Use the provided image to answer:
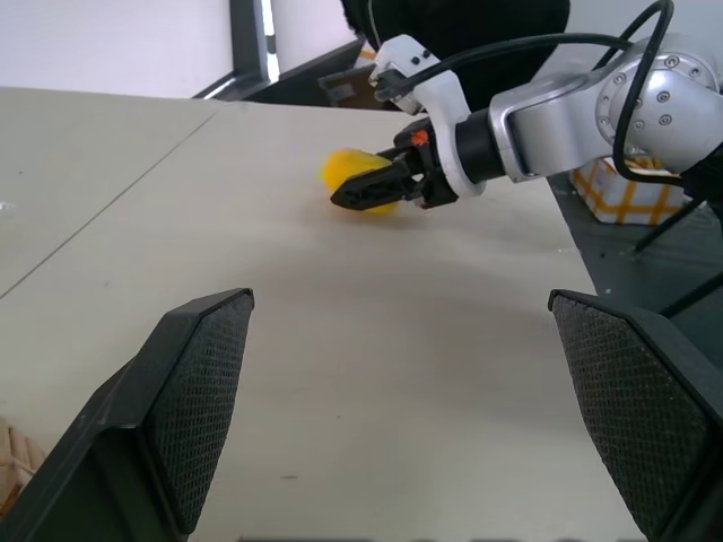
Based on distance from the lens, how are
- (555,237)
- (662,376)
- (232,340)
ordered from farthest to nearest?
(555,237)
(232,340)
(662,376)

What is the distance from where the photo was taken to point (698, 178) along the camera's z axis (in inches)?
10.10

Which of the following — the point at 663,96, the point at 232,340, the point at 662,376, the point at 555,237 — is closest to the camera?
the point at 662,376

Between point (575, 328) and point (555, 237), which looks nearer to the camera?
point (575, 328)

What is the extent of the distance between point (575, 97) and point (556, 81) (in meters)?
0.020

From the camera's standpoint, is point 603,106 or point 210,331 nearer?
point 210,331

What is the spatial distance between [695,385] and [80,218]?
0.424 meters

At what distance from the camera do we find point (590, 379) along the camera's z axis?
3.44 inches

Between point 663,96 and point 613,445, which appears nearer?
point 613,445

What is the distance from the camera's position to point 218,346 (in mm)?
83

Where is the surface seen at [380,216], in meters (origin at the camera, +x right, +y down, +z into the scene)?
(0.015, -0.047, 0.371)

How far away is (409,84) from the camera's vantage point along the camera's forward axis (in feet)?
0.952

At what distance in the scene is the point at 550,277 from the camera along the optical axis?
0.309m

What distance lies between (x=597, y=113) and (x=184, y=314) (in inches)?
10.45

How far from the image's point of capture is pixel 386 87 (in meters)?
0.294

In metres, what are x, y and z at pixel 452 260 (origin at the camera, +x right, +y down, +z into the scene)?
(0.066, -0.009, 0.323)

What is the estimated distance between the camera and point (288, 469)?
19.3 cm

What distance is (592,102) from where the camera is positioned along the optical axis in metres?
0.255

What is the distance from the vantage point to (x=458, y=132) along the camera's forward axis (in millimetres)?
295

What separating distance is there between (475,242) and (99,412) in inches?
12.25

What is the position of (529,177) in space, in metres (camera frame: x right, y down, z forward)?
(0.110, -0.062, 0.290)

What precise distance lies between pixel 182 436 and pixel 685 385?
7.4cm

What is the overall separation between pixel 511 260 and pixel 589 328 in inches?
9.67
